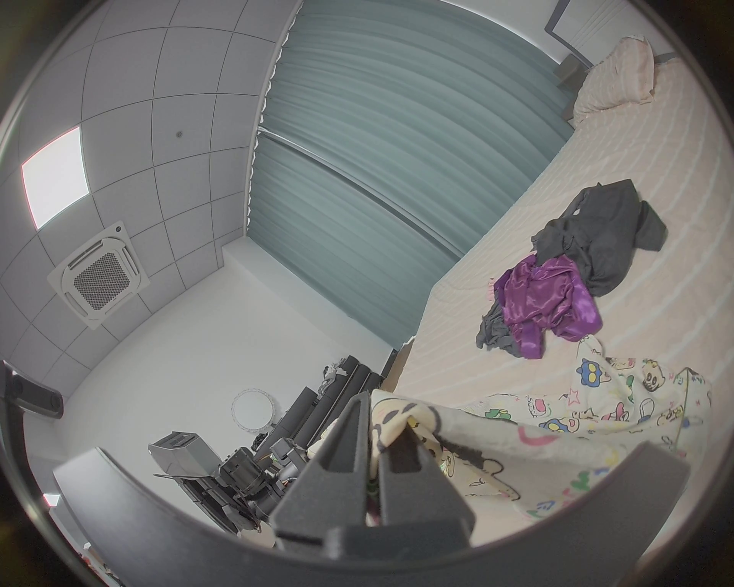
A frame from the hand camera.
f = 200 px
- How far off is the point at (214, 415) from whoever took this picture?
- 1.6 m
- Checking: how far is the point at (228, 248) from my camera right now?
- 2.5 m
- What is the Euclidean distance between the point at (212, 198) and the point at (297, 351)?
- 2.2 m
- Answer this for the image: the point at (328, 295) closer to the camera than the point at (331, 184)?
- no
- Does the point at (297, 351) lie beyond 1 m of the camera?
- yes
